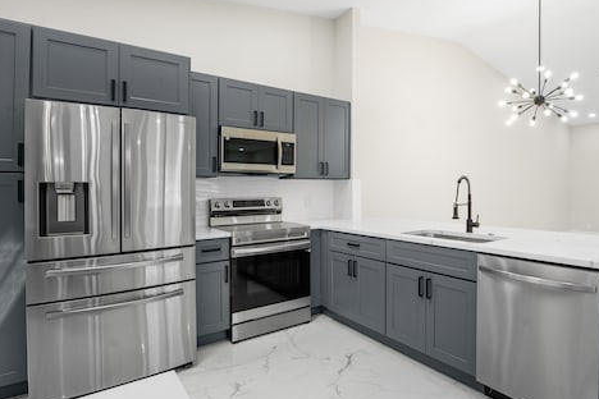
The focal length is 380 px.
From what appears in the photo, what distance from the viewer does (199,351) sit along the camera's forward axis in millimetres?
3163

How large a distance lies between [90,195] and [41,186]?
241mm

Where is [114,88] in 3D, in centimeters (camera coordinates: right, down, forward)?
(-123, -75, 273)

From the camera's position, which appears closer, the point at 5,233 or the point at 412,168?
the point at 5,233

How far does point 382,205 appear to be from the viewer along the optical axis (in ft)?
15.7

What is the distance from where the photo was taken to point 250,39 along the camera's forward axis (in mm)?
4096

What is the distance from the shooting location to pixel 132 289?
2.62m

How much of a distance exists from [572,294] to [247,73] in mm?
3485

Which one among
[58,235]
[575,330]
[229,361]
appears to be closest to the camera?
[575,330]

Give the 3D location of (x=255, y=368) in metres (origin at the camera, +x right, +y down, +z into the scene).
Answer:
(-0.30, 1.21, 2.78)

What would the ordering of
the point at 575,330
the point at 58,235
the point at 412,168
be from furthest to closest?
the point at 412,168 → the point at 58,235 → the point at 575,330

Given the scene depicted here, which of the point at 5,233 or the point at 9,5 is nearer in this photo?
the point at 5,233

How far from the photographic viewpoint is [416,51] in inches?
203

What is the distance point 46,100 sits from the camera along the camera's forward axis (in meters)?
2.53

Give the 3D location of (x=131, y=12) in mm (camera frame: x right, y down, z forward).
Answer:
(-1462, -1656, 3552)

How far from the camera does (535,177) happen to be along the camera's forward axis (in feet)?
23.5

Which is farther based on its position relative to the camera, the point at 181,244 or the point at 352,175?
the point at 352,175

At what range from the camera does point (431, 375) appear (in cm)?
258

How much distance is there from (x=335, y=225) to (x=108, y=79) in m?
2.16

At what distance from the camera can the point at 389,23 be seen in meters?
4.66

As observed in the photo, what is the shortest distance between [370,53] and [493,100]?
2.89m

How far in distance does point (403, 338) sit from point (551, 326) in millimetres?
1137

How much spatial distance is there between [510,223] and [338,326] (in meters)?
4.71
